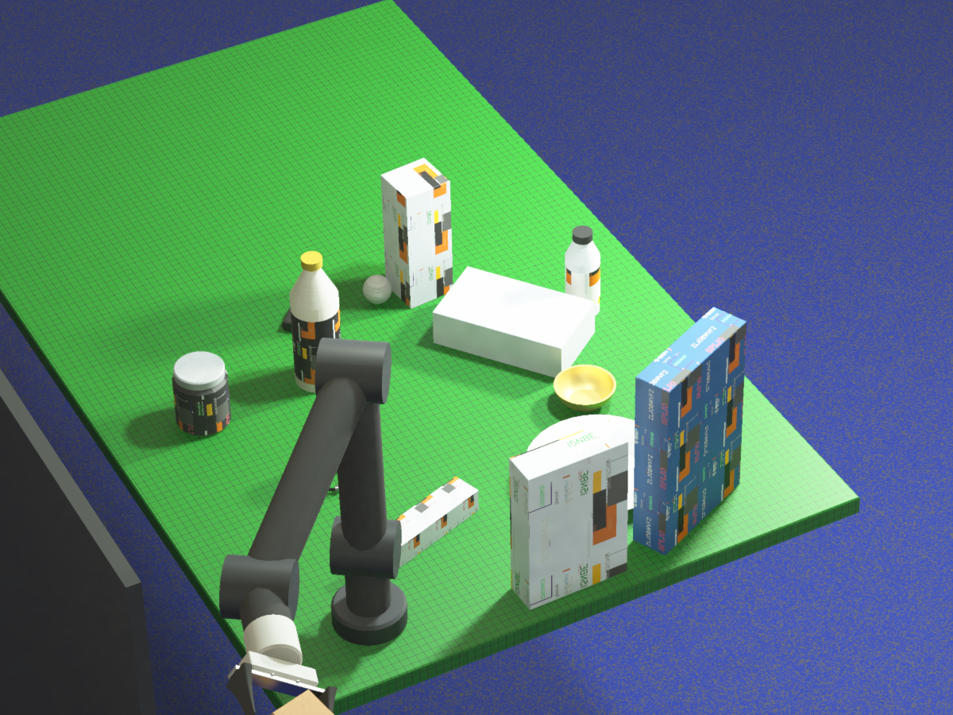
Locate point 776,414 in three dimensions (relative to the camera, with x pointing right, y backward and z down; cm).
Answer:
(42.5, -463.2, 8.0)

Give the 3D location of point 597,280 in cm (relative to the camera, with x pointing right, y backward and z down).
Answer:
(17.7, -477.6, -11.2)

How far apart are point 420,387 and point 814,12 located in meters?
2.429

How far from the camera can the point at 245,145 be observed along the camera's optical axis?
515.9 cm

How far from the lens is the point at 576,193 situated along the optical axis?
251.29 inches

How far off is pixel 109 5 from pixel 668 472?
2.946 meters

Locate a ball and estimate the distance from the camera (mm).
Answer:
(377, 289), 4814 mm

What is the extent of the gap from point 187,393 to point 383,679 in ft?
1.862

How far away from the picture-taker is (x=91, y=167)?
5.123m

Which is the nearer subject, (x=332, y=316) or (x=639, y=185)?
(x=332, y=316)

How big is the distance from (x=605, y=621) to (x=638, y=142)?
136.9 centimetres

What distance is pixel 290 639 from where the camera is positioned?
3803 mm

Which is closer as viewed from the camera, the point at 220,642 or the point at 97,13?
the point at 220,642

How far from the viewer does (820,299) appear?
611.3 centimetres

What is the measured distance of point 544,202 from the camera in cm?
502.8

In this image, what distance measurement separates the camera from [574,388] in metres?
4.675

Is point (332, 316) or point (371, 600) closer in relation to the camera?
point (371, 600)

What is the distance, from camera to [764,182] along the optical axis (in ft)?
20.996
